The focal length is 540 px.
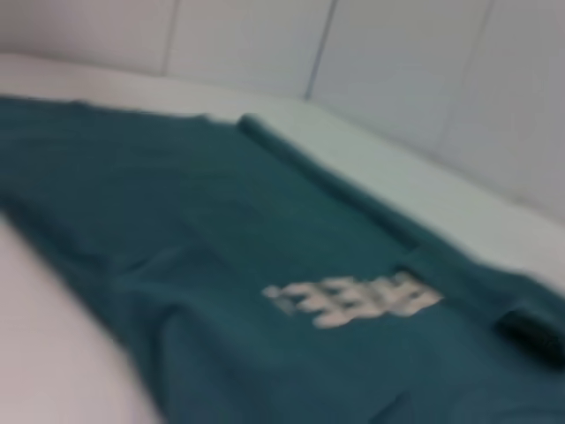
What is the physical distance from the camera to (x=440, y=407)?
0.339 meters

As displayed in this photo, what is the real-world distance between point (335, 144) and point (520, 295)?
504 millimetres

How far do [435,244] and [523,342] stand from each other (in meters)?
0.182

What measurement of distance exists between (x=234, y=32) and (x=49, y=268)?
2.886 feet

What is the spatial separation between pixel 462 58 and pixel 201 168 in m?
0.629

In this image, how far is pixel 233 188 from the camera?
60.7 cm

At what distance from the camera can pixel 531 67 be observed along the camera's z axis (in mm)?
925

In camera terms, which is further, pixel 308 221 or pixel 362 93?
pixel 362 93

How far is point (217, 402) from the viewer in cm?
28.3

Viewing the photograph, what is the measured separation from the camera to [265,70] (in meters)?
1.222

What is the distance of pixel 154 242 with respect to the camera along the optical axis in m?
0.436

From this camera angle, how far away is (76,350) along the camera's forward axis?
0.985ft

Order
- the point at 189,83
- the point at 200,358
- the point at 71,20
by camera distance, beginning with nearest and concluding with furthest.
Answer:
the point at 200,358 → the point at 71,20 → the point at 189,83

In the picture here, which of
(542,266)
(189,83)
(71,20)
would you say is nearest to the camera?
(542,266)

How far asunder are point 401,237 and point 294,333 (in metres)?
0.281

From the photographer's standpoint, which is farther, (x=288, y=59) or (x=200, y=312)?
(x=288, y=59)

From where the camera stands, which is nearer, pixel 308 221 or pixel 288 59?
pixel 308 221

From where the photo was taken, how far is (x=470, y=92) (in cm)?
101.1

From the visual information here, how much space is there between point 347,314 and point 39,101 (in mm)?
505

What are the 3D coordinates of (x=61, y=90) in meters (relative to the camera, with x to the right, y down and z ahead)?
(-0.309, -0.180, 0.778)

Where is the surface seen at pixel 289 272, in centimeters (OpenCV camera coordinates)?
(1.0, 4.8, 45.1)

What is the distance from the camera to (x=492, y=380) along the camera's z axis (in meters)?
0.385

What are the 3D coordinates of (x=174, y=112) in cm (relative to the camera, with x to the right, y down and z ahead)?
(-16.2, -16.3, 85.3)
